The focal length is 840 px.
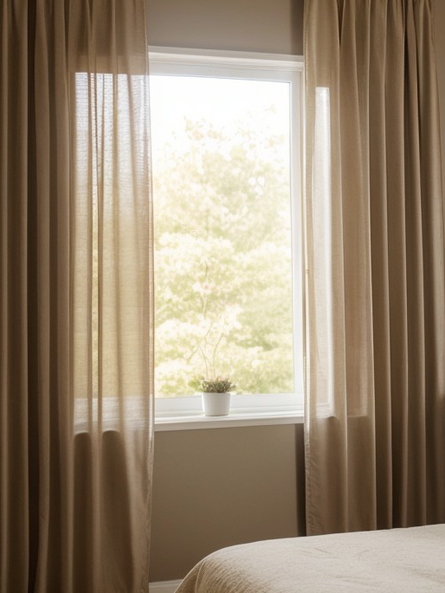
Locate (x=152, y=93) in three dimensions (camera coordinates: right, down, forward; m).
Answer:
(-0.33, -0.97, 4.00)

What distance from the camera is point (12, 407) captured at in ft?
11.6

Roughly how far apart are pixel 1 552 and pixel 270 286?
1690 mm

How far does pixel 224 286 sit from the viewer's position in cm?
406

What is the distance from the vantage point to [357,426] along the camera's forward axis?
3958 millimetres

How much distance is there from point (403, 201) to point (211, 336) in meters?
1.13

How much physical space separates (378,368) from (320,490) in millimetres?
626

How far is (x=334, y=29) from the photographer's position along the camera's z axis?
3.97 metres

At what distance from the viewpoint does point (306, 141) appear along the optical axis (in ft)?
12.9

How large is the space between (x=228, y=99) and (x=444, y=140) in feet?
3.71

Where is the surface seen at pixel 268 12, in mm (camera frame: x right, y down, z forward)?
(222, -1365, 4004)

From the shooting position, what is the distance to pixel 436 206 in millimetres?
4084

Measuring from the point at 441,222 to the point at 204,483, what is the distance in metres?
1.69

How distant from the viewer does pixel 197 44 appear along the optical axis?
3.90 metres

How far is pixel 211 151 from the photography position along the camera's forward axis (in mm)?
4081

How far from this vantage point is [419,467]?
4.04 metres

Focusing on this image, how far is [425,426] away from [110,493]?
59.7 inches

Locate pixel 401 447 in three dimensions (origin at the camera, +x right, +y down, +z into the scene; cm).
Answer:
(85, 71, 401)
